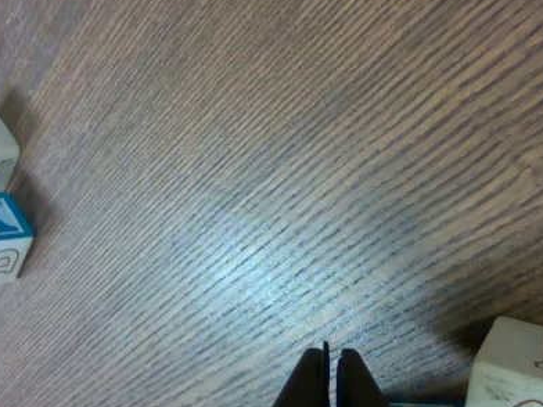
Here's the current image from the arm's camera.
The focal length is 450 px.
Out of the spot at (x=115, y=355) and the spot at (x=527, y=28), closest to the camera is the spot at (x=527, y=28).
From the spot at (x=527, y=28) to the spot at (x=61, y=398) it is 23.0 cm.
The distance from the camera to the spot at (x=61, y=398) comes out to 21.4 cm.
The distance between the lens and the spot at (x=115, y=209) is 18.0 cm.
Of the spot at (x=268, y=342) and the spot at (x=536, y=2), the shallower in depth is the spot at (x=536, y=2).
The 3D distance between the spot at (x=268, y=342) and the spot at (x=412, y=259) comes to 5.5 cm.
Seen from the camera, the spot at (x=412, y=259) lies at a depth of 11.1 cm.
